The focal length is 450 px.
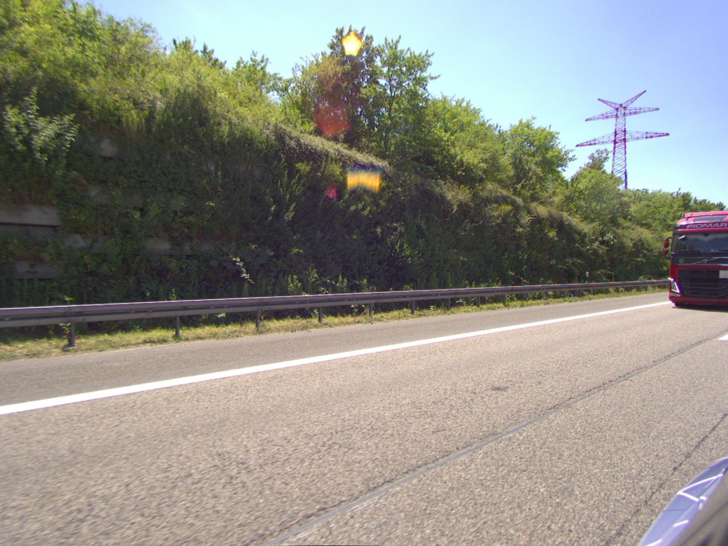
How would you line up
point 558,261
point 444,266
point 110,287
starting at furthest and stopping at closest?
point 558,261
point 444,266
point 110,287

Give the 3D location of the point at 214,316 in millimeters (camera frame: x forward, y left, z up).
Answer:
(11670, 3952, -1102)

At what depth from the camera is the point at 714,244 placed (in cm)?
2044

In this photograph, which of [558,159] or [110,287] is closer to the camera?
[110,287]

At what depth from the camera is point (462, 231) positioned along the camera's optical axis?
21.7 meters

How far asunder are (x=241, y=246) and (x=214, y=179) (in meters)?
2.11

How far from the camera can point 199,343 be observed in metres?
8.40

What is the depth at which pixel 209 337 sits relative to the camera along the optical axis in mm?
9131

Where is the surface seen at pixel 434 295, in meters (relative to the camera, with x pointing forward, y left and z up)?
(15.25, -2.32, -0.74)

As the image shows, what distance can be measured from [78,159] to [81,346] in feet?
17.0

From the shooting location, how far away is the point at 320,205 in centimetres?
1561

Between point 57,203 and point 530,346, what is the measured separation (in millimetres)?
11047

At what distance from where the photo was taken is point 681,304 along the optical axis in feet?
64.6

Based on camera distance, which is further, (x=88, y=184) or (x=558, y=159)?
(x=558, y=159)

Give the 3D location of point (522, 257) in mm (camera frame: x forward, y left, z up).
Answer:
(25055, -8466, 802)

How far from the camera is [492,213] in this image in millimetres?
24089

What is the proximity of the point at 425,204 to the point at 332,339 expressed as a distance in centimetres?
1227

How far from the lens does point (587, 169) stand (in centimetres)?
4479

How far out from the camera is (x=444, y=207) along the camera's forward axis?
2128cm

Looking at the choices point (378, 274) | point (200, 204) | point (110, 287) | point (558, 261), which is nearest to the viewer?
point (110, 287)

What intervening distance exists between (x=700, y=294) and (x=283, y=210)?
1674cm

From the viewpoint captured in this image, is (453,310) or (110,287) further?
(453,310)

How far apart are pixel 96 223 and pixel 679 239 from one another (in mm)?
21585
